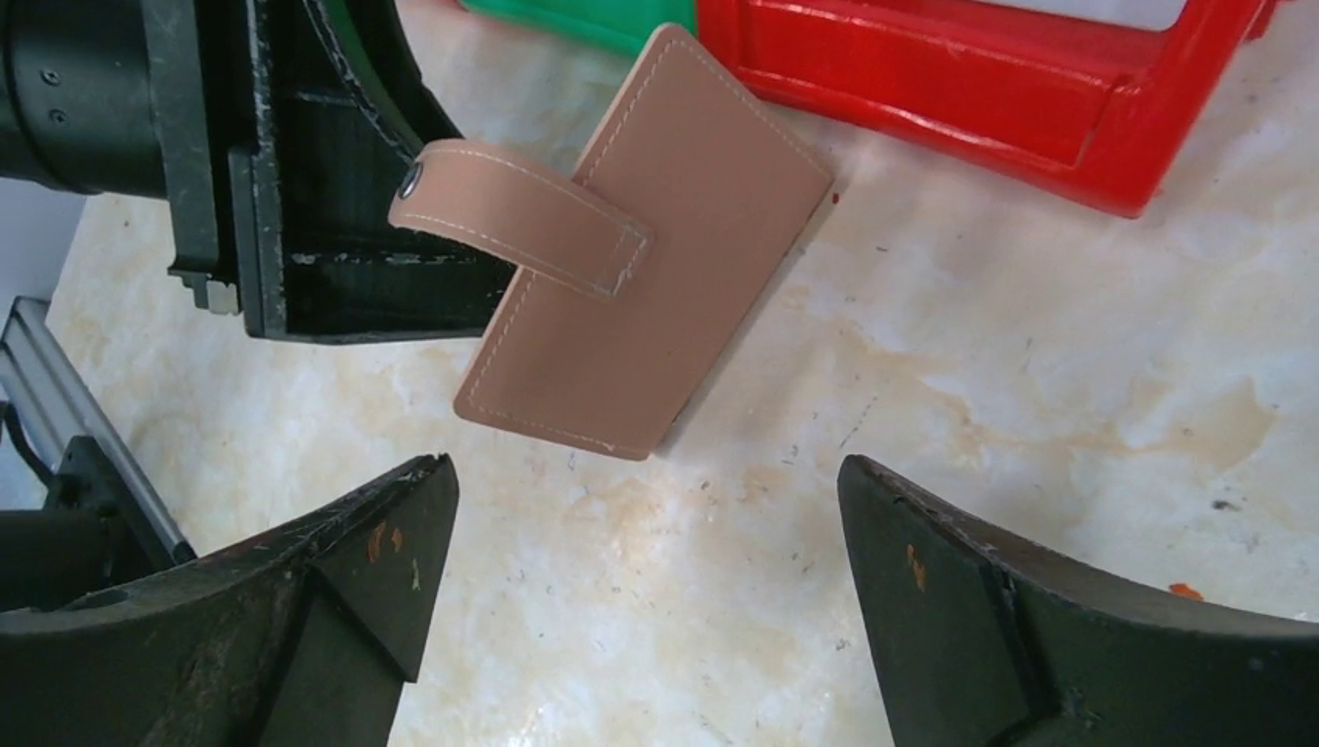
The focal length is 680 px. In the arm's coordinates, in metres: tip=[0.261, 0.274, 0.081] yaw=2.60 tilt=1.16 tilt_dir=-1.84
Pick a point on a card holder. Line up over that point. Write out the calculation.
Card holder: pixel (647, 241)
Where the gripper would land: (758, 485)
Offset right in the image ≈ -0.002 m
Offset up in the image ≈ 0.056 m
Image right, in the arm's axes = (cos(yaw), sin(yaw)) = (cos(2.60), sin(2.60)) = (-0.857, 0.516)
Image up, in the arm's axes = (-sin(yaw), cos(yaw)) = (-0.516, -0.857)
Move = offset right * image right + offset up * image up = -0.002 * (-0.857, 0.516) + 0.056 * (-0.516, -0.857) = (-0.027, -0.049) m
Target = tip + move = (0.261, 0.274) + (-0.027, -0.049) = (0.234, 0.225) m
Length of the move = sqrt((-0.027)^2 + (-0.049)^2) = 0.056 m
Lined up before moving (within 0.02 m)? 0.056 >= 0.02, so no
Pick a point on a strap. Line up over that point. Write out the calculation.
Strap: pixel (482, 198)
Where the gripper would land: (758, 485)
Offset right in the image ≈ -0.015 m
Offset up in the image ≈ 0.053 m
Image right, in the arm's axes = (cos(yaw), sin(yaw)) = (cos(2.60), sin(2.60)) = (-0.857, 0.516)
Image up, in the arm's axes = (-sin(yaw), cos(yaw)) = (-0.516, -0.857)
Move = offset right * image right + offset up * image up = -0.015 * (-0.857, 0.516) + 0.053 * (-0.516, -0.857) = (-0.014, -0.053) m
Target = tip + move = (0.261, 0.274) + (-0.014, -0.053) = (0.247, 0.221) m
Length of the move = sqrt((-0.014)^2 + (-0.053)^2) = 0.055 m
Lined up before moving (within 0.02 m)? 0.055 >= 0.02, so no
